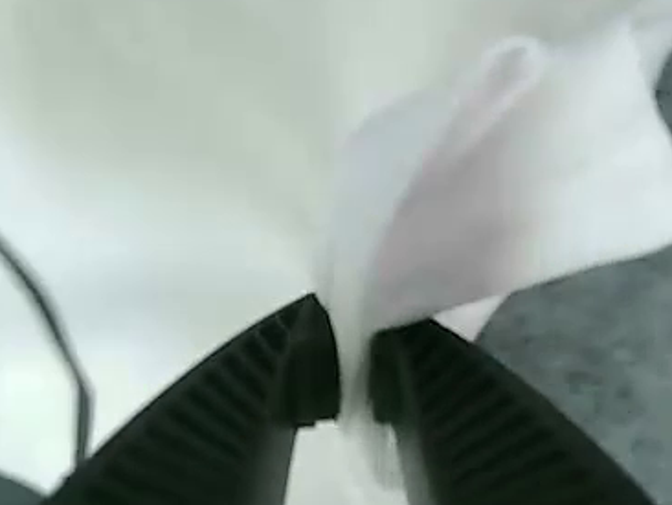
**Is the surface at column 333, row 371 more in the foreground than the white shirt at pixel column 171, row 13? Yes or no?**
Yes.

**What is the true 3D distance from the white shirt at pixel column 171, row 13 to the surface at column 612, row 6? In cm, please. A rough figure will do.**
8 centimetres.

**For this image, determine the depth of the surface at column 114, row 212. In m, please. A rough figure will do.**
0.16 metres.

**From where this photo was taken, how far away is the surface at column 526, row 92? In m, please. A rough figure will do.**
0.14 metres.

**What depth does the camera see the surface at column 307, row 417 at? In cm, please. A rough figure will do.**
12 centimetres.

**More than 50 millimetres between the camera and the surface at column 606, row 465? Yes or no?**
Yes.

